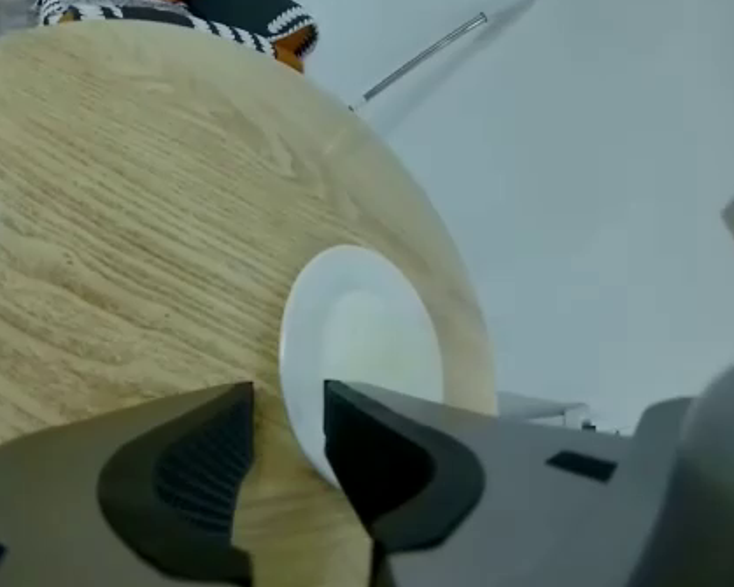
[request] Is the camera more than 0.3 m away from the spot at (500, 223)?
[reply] Yes.
